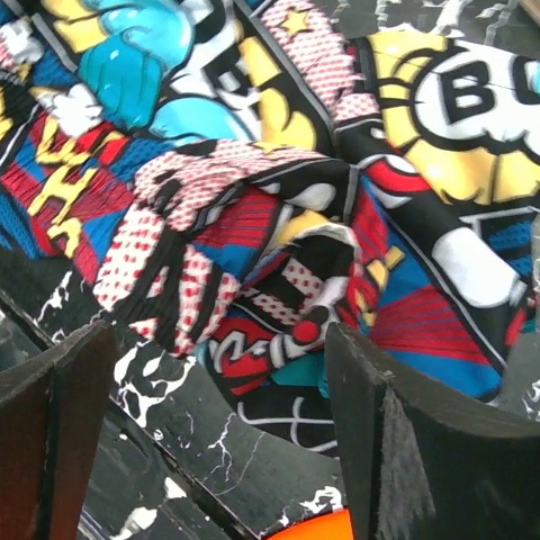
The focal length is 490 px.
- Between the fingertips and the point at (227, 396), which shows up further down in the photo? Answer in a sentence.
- The point at (227, 396) is further down in the photo.
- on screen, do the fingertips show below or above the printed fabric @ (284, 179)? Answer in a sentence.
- The fingertips appear below the printed fabric @ (284, 179) in the 2D image.
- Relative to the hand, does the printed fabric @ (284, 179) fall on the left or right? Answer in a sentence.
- To reach the printed fabric @ (284, 179), the hand has to go right.
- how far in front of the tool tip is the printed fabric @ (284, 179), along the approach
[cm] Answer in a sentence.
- In the pointing direction, the distance still to close between the jaws and the printed fabric @ (284, 179) is 7.8 cm.
